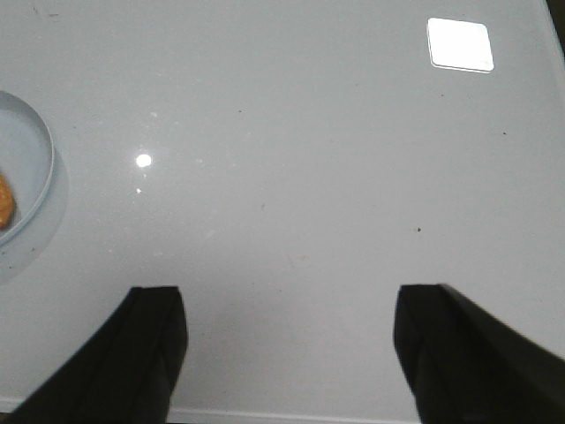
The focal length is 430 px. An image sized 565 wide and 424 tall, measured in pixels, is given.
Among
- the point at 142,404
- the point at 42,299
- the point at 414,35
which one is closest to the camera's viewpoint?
the point at 142,404

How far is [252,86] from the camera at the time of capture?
47.1 cm

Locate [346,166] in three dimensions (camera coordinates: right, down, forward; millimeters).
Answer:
(67, -35, 436)

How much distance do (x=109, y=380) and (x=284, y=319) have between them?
0.961 feet

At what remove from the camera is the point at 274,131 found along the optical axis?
44.7 centimetres

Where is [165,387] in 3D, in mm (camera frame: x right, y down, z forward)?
(-24, 39, 93)

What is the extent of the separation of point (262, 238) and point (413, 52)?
0.975 feet

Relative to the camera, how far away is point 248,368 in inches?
13.55

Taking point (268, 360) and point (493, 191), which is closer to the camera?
point (268, 360)

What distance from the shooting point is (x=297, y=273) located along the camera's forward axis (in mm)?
382

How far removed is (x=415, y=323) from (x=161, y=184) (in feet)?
1.129

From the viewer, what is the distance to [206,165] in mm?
421

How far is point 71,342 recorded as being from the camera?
0.341 metres

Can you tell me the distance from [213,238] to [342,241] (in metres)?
0.118

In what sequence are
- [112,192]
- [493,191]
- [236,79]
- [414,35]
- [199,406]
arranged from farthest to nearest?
[414,35], [236,79], [493,191], [112,192], [199,406]

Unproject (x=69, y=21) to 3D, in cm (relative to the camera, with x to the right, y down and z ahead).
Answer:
(-23.3, -20.0, 48.7)

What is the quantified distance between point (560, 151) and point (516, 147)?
5.0 cm

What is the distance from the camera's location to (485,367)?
0.273 ft

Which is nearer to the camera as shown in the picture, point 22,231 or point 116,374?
point 116,374

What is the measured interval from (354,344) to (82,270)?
234 mm

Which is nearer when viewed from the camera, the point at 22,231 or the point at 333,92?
the point at 22,231

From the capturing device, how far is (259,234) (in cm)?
39.5

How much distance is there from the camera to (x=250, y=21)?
1.685ft
